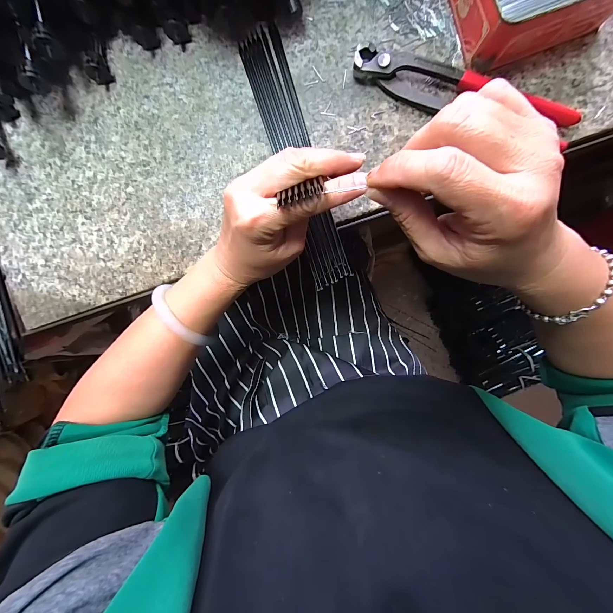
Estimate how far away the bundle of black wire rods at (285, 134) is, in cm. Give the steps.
Endpoints: (255, 30), (337, 282)
Physical size: about 25.1 cm
Size in the image = sqrt((337 - 255)^2 + (282 - 30)^2) = 265 px
Focal length: about 270 px
Depth = focal length * physical size / size in the image = 270 * 25.1 / 265 = 25.6 cm
